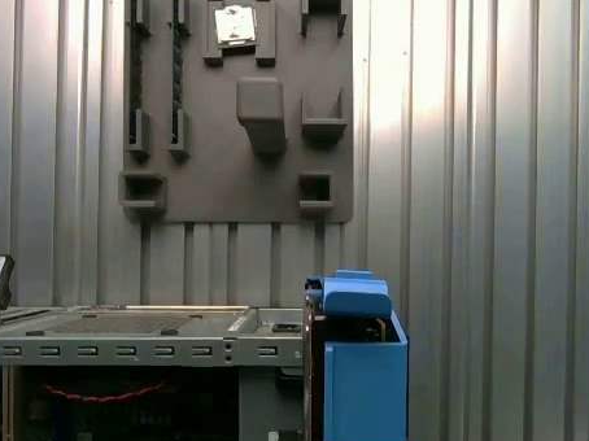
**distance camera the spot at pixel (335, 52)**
around 481 mm

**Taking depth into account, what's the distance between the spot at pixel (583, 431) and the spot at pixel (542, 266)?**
around 161 mm

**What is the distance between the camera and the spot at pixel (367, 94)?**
around 485 mm

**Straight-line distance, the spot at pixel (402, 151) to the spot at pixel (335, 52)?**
around 110 mm

